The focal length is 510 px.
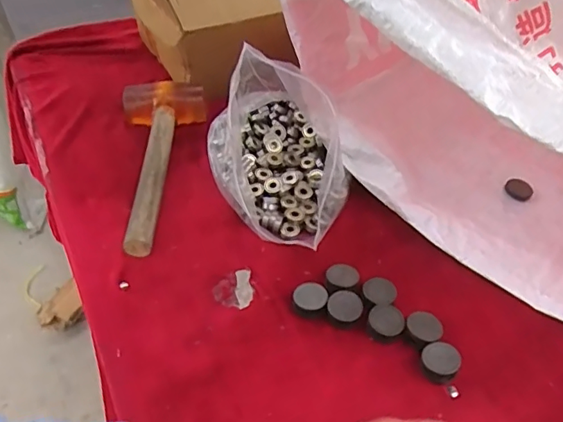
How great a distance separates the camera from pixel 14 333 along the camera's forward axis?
1.312 meters

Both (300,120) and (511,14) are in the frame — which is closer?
(511,14)

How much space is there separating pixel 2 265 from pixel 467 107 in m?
1.371

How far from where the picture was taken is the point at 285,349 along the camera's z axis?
0.461m

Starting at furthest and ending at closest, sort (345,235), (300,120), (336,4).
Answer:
(300,120)
(336,4)
(345,235)

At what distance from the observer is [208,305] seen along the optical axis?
502 millimetres

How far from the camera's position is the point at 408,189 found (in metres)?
0.586

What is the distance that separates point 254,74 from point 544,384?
16.86 inches

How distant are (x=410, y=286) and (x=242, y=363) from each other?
0.188 m

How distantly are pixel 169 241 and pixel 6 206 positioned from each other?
125.9 centimetres

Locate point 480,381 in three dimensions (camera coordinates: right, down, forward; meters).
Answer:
(0.176, 0.152, 0.444)

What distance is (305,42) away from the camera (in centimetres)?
59.0

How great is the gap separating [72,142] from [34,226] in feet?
3.255

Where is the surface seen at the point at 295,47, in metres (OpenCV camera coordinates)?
(0.016, -0.185, 0.579)

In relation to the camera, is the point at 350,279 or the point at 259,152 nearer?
the point at 350,279

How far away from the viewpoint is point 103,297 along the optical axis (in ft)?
1.671

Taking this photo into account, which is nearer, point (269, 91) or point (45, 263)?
point (269, 91)

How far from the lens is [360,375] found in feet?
1.445

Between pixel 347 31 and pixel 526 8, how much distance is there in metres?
0.208

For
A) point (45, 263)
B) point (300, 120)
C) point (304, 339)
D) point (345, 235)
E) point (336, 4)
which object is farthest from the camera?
point (45, 263)

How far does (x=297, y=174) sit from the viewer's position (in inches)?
24.37

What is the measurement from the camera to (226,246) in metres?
0.553

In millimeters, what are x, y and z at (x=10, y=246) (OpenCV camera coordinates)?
(-842, 111, 1607)
